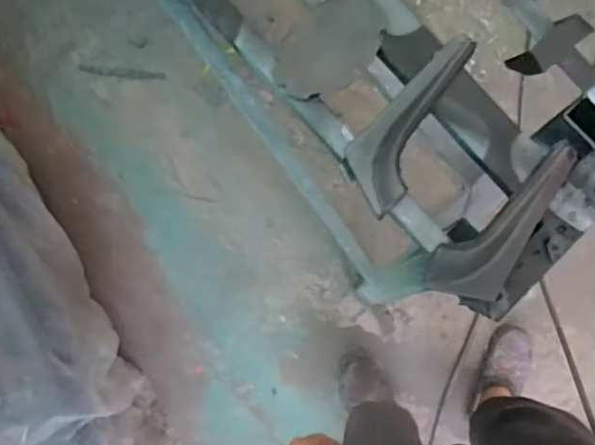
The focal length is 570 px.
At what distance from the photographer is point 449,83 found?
591 millimetres

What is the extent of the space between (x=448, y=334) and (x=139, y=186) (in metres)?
0.761

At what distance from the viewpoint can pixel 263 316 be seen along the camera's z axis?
1.294 m

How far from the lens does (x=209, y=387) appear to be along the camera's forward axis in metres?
1.287

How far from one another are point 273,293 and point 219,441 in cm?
35.7

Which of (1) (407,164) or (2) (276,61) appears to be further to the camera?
(1) (407,164)

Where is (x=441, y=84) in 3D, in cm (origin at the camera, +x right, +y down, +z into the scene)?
(14.9, -14.0, 58.4)

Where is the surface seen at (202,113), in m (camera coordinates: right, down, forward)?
(-0.203, -0.235, 1.319)

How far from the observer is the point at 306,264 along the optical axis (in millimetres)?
1282

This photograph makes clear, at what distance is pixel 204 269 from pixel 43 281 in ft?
1.382

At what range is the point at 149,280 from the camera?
1.308 metres

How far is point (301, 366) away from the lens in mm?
1278

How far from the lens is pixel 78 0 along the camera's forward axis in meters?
1.347

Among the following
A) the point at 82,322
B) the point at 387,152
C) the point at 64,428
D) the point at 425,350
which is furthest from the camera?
the point at 425,350

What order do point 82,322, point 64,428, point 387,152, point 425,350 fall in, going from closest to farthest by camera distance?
point 387,152
point 64,428
point 82,322
point 425,350

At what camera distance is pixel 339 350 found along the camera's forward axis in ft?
4.169

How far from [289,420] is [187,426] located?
0.228 metres

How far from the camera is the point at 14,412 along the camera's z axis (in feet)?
2.470

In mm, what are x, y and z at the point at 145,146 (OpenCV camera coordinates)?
(-330, -163, 1328)

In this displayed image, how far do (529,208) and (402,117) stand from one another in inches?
6.34

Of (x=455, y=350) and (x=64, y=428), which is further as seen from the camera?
(x=455, y=350)

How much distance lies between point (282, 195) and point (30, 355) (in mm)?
620
